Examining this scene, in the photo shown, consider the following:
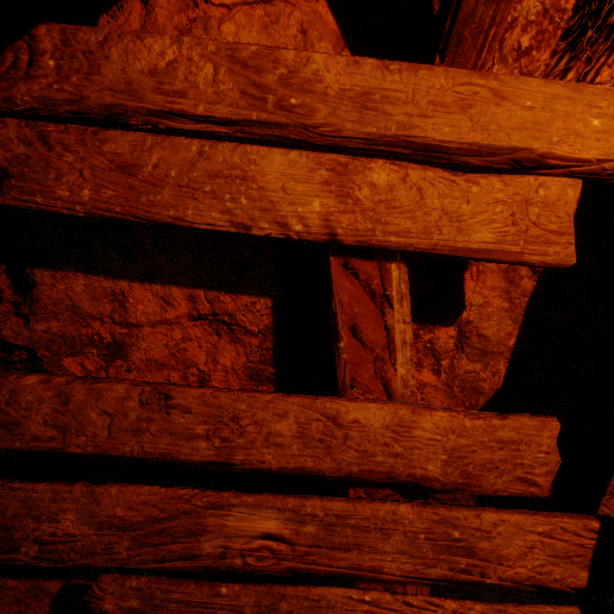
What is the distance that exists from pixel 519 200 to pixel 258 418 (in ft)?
3.23

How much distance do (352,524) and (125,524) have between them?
0.67 meters

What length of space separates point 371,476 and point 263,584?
48 centimetres

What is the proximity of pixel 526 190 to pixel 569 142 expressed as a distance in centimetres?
18

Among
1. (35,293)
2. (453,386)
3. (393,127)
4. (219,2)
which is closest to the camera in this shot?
(393,127)

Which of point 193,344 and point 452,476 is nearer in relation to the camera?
point 452,476

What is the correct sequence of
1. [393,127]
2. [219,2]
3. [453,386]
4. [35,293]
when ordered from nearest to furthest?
[393,127], [219,2], [35,293], [453,386]

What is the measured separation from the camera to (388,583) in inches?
46.7

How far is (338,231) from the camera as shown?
1.10 meters

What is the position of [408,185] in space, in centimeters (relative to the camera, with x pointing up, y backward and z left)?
(34, -110, -29)

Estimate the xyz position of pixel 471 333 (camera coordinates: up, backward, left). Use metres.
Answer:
(-0.12, -1.62, -0.72)

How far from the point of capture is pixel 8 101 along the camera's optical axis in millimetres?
1099

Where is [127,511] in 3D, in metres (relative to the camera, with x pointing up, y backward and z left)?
(-0.61, -1.11, 0.53)

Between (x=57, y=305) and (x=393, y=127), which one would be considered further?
(x=57, y=305)

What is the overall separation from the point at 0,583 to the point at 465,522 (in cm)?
174

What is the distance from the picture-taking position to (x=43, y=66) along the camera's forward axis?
43.2 inches

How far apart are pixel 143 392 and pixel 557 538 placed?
133 centimetres

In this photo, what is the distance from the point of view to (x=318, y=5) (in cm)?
144

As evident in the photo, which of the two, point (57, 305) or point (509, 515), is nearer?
point (509, 515)

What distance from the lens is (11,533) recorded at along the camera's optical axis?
3.65ft

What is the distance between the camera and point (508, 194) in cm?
110

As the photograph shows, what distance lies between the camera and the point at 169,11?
1.32 meters

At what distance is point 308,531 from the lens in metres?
1.11
